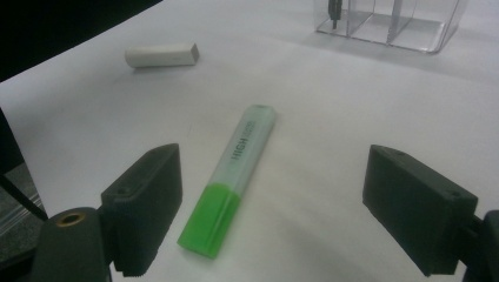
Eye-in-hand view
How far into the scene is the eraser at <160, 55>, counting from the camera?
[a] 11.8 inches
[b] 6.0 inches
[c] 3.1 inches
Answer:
[a] 11.8 inches
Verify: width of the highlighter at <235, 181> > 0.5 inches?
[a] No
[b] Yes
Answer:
[b] Yes
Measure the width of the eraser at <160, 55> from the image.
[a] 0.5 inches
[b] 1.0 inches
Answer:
[b] 1.0 inches
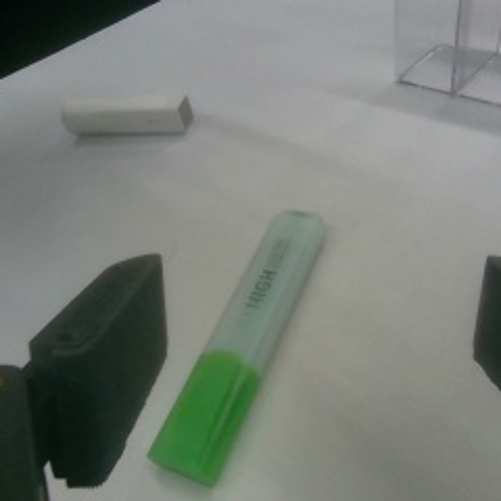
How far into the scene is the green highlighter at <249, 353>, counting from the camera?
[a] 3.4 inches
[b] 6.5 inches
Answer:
[b] 6.5 inches
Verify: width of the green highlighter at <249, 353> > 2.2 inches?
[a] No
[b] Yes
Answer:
[a] No
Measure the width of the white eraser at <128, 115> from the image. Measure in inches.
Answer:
1.0 inches.
